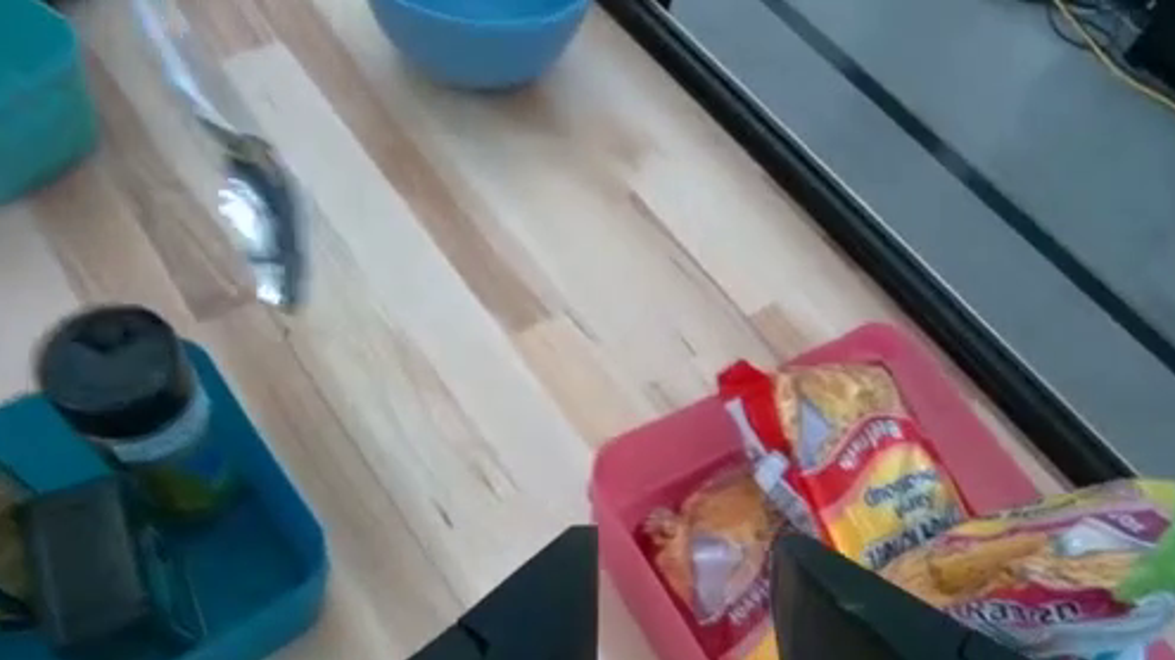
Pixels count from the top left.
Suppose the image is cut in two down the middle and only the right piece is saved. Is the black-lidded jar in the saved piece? No
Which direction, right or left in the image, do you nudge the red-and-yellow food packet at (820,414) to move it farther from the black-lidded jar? Right
